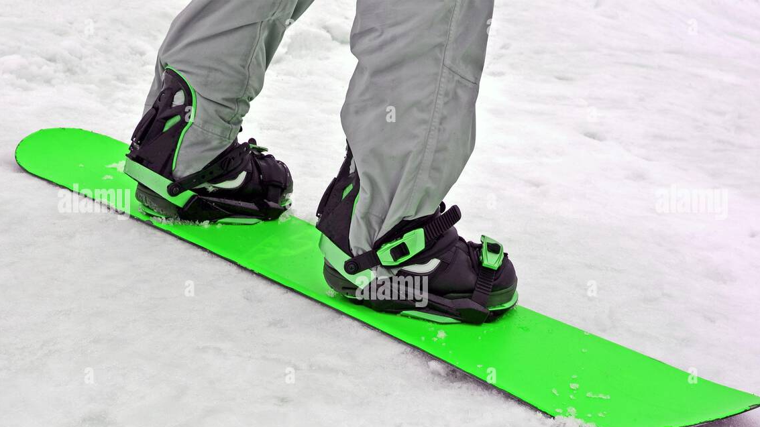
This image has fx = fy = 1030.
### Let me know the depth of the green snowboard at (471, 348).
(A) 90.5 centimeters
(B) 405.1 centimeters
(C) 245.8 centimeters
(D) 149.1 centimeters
(D) 149.1 centimeters

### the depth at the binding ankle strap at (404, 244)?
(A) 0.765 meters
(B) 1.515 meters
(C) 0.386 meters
(B) 1.515 meters

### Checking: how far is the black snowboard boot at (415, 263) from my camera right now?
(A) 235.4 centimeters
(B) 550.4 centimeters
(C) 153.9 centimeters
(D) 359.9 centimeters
(C) 153.9 centimeters

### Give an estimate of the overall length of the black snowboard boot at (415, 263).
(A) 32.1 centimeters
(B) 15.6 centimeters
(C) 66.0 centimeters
(A) 32.1 centimeters

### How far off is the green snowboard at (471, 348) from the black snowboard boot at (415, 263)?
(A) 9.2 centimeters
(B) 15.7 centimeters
(B) 15.7 centimeters

